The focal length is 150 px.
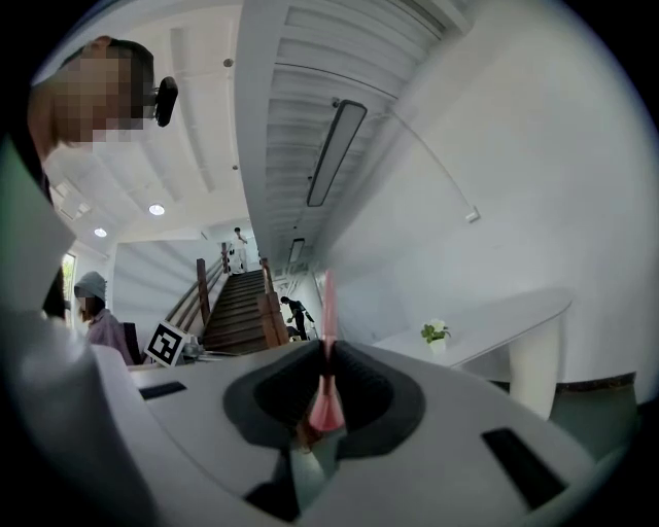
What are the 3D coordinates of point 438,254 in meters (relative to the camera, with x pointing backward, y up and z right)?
(-1.115, 0.077, 0.867)

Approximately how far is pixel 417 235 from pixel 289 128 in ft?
5.017

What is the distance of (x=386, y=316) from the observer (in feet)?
6.052

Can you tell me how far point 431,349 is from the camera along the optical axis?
0.595 metres

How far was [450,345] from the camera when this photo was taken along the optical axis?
0.546 meters

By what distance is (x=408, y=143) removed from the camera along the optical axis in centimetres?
109.3

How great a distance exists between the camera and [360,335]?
252.7 cm

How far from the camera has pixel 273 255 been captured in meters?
3.713

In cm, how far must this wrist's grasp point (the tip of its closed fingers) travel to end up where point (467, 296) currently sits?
131.7

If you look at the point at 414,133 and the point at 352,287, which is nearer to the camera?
the point at 414,133

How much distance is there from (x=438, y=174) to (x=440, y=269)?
75.3 centimetres

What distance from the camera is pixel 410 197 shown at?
4.095ft

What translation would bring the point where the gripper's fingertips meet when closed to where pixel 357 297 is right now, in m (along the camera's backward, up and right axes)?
(-2.327, -0.490, 0.429)

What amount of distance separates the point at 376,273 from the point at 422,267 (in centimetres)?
68.7

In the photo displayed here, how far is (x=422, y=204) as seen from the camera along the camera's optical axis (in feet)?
3.787

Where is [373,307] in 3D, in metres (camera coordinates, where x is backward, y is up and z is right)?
(-2.082, -0.603, 0.583)

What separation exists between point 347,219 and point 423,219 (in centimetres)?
128.3

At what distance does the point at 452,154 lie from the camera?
803 millimetres

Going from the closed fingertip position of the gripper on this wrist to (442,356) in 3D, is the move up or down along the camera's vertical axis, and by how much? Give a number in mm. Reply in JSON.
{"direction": "down", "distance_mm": 326}

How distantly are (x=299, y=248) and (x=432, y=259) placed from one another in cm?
239.7

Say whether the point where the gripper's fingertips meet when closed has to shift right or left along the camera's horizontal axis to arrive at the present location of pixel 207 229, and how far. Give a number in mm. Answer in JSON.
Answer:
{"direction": "left", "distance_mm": 4832}

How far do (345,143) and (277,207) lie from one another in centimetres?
141.8

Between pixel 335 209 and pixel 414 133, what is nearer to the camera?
pixel 414 133

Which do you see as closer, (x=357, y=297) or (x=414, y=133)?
(x=414, y=133)

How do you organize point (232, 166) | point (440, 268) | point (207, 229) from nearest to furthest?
point (440, 268) < point (232, 166) < point (207, 229)

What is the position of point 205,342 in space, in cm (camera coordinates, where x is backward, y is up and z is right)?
(-182.1, -118.7, -191.5)

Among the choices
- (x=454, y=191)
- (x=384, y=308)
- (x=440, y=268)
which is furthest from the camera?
(x=384, y=308)
